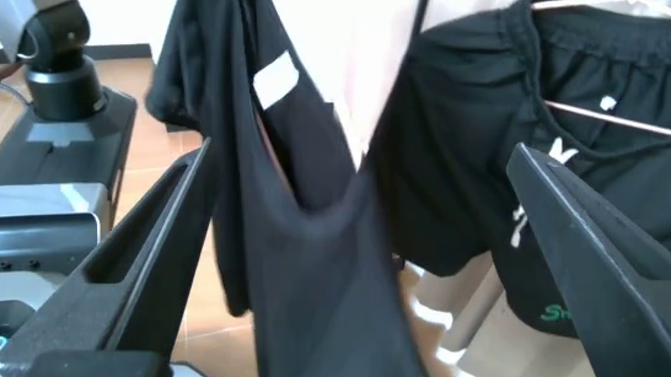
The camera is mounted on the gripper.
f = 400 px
Please tell me the depth of the spot at (60,270) as seen from the camera. (in meters)
=> 0.408
Please tell me the depth of the spot at (588,87) as seen from the camera. (in meters)
=> 0.469
Please tell me the depth of the spot at (572,367) as seen from the camera. (in meters)
=> 0.818
Please tell me the depth of the spot at (510,71) as seen from the camera. (in meters)
=> 0.466
Please tell me the depth of the spot at (669,55) as seen from the camera. (in meters)
=> 0.423
